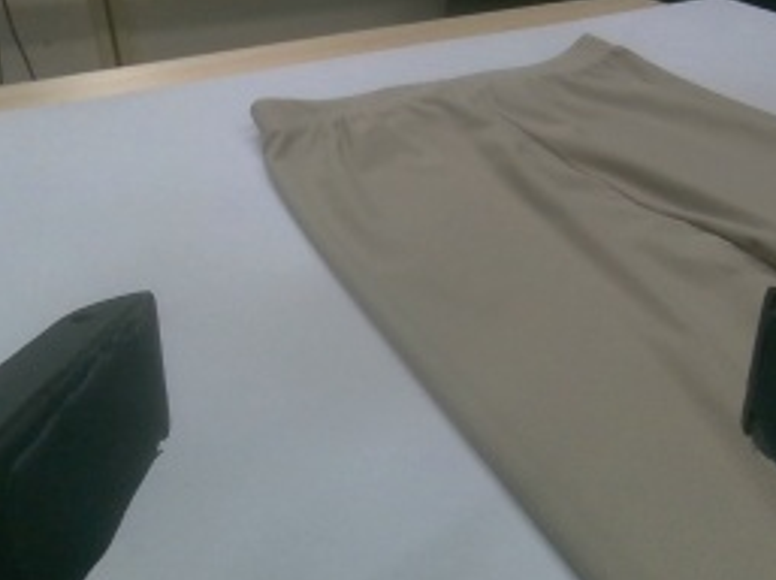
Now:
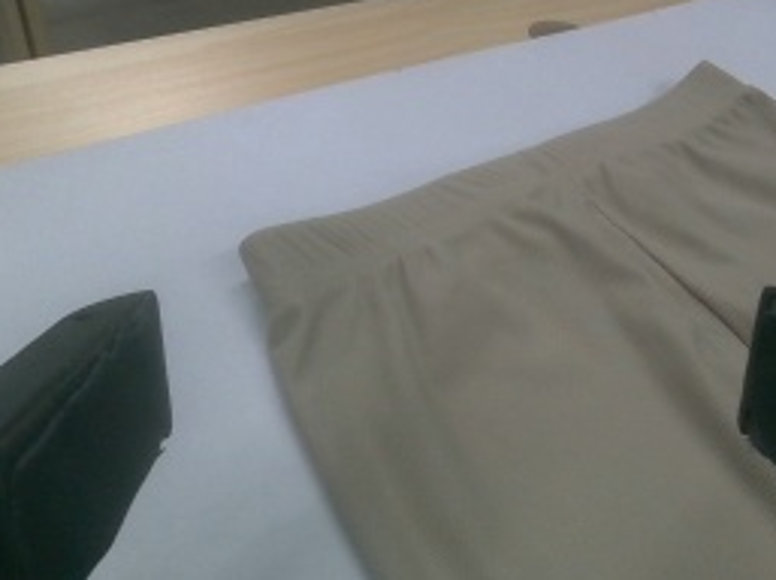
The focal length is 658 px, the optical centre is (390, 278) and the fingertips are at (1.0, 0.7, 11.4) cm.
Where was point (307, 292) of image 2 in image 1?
[285, 124]
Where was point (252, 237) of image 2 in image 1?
[256, 100]
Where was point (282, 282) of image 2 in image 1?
[271, 119]
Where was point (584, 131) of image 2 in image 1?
[487, 70]
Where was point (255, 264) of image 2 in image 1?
[257, 113]
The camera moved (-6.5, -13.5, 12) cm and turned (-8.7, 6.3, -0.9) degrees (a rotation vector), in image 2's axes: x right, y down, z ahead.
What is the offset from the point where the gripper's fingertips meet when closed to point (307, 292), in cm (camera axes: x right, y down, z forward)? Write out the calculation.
In image 1: (285, 124)
Lens distortion: small
Corrected for the turn = (285, 124) rotated by (8.7, -6.3, 0.9) degrees = (205, 6)
Disparity in y = 6 - 292 = -286 px
Pixels from centre = 6 - 278 = -272 px
Depth = (focal length * move down - pixels from centre * move ahead) / disparity = (658 * (-13.5) - (-272) * 12) / (-286) = (-8883 - (-3264)) / (-286) = -5619 / (-286) = 19.6 cm
Right of the camera = (x - centre x) * depth / focal length = (307 - 390) * 19.6 / 658 = -2.5 cm
Down from the camera = (y - centre y) * depth / focal length = (292 - 278) * 19.6 / 658 = 0.4 cm
Offset = (right, down, depth) - fingertips = (-2.5, 0.4, 19.6) - (1.0, 0.7, 11.4) = (-3.5, -0.3, 8.2) cm
Would closing now pinch that exact spot? no
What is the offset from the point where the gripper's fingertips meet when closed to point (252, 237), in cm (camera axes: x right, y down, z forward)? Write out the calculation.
In image 1: (256, 100)
Lens distortion: small
Corrected for the turn = (256, 100) rotated by (8.7, -6.3, 0.9) degrees = (172, -23)
Disparity in y = -23 - 237 = -260 px
Pixels from centre = -23 - 278 = -301 px
Depth = (focal length * move down - pixels from centre * move ahead) / disparity = (658 * (-13.5) - (-301) * 12) / (-260) = (-8883 - (-3612)) / (-260) = -5271 / (-260) = 20.3 cm
Right of the camera = (x - centre x) * depth / focal length = (252 - 390) * 20.3 / 658 = -4.3 cm
Down from the camera = (y - centre y) * depth / focal length = (237 - 278) * 20.3 / 658 = -1.3 cm
Offset = (right, down, depth) - fingertips = (-4.3, -1.3, 20.3) - (1.0, 0.7, 11.4) = (-5.3, -2.0, 8.9) cm
Would closing now pinch that exact spot? no
